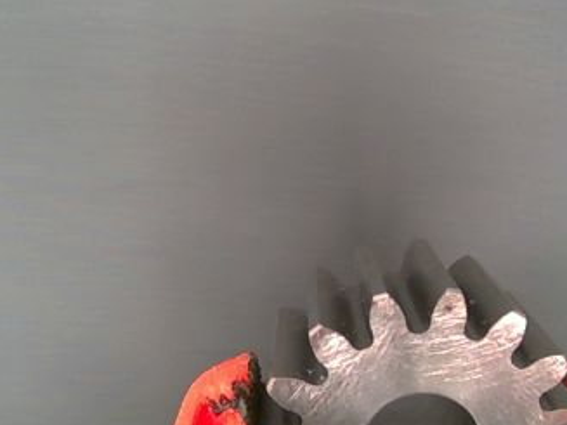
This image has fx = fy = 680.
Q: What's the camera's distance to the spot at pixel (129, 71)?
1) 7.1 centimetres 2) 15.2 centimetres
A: 2
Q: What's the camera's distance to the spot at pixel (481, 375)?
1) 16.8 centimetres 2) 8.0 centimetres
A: 2
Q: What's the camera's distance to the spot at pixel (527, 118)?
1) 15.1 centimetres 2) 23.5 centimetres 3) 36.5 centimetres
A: 1
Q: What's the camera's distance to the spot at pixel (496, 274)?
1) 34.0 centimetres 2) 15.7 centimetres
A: 2
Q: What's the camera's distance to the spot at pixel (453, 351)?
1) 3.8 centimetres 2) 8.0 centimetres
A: 2
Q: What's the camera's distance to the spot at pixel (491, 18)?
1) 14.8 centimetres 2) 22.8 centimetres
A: 1
